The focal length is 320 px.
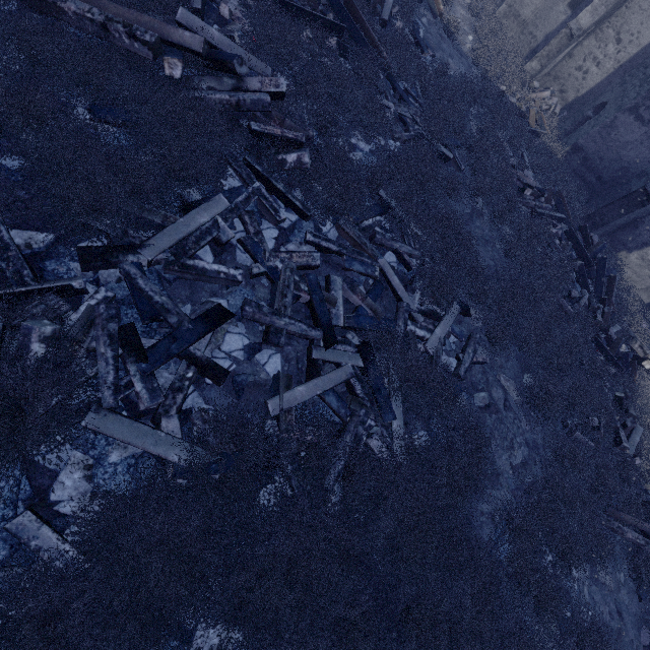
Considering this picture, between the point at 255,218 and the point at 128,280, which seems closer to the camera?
the point at 128,280

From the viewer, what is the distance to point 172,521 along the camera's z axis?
3.00 meters

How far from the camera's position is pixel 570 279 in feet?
31.4

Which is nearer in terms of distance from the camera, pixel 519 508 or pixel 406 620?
pixel 406 620

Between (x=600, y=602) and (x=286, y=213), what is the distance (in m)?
8.77

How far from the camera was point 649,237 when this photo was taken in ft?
37.7

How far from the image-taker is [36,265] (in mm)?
3303

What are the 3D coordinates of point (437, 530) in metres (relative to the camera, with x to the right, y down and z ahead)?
(1.48, 2.72, 4.29)

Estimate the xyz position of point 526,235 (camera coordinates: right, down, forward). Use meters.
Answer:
(5.53, -2.47, 8.91)

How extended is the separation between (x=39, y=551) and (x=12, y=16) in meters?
5.69

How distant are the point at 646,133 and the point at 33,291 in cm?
1749

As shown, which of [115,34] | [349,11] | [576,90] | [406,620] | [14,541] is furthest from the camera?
[576,90]

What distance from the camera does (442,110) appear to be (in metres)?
8.27

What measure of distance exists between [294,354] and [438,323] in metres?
2.95

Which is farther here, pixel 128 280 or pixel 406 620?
pixel 406 620

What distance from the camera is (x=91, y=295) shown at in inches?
134

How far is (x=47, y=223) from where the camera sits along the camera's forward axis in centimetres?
336

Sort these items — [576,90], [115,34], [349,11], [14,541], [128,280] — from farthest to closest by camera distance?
[576,90] → [349,11] → [115,34] → [128,280] → [14,541]

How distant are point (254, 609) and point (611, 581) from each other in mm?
7120

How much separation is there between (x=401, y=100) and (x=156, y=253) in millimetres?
7483

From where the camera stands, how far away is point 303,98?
600 centimetres

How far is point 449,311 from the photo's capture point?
20.2 feet

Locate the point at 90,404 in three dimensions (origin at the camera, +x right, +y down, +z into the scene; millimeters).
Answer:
(-2023, 689, 2809)
